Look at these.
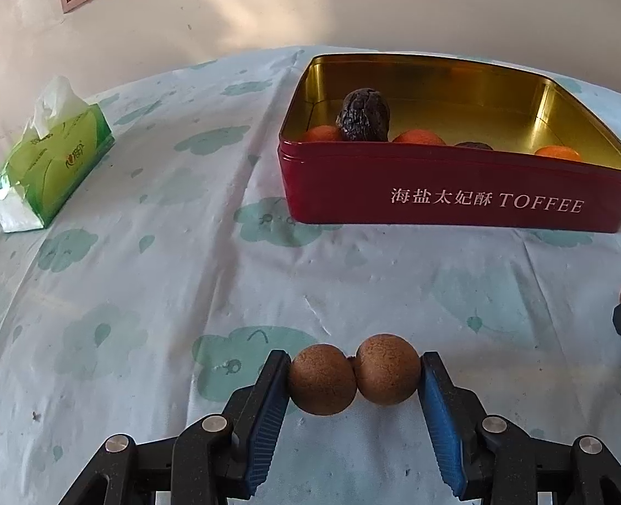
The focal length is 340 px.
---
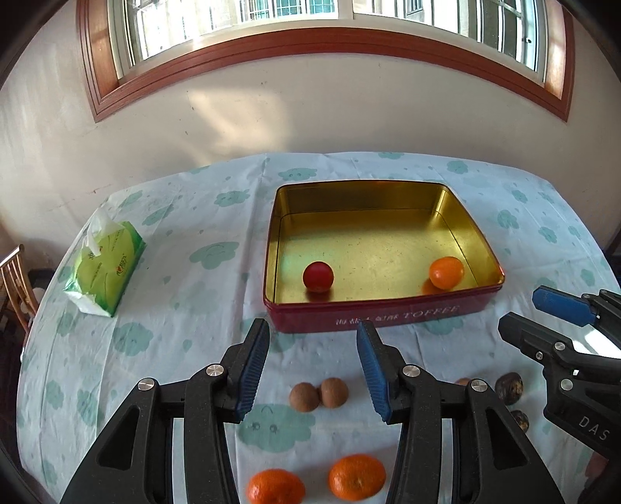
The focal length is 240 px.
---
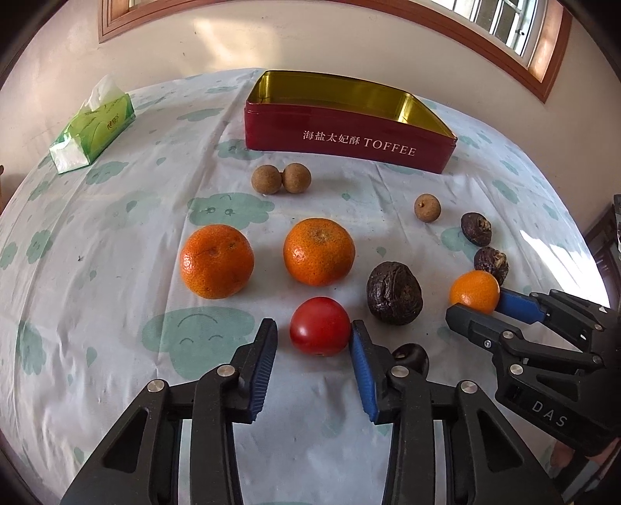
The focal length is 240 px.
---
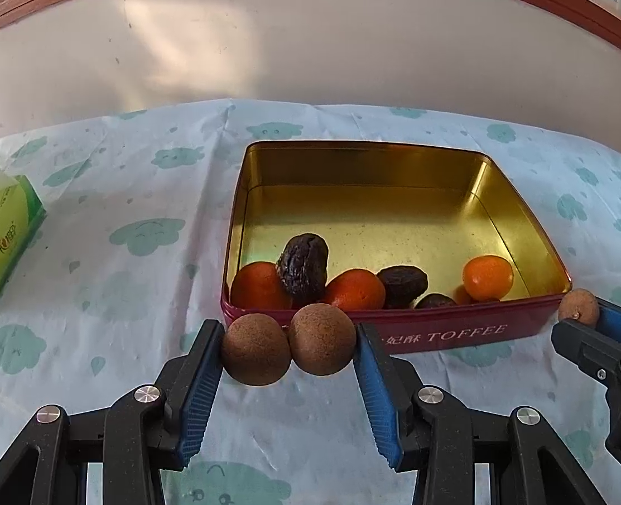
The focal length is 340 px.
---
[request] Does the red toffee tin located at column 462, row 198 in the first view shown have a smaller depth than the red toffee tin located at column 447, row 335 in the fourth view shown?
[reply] yep
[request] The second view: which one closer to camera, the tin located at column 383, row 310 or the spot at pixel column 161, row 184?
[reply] the tin located at column 383, row 310
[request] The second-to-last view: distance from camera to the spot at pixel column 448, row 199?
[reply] approximately 22 cm
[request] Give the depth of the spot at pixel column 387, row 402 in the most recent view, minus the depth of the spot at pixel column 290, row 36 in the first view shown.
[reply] -46 cm
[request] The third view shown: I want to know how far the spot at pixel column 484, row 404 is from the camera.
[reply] approximately 5 cm
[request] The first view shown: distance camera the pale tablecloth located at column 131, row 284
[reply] approximately 18 cm
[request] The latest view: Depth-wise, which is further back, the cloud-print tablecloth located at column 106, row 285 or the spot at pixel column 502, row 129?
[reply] the spot at pixel column 502, row 129
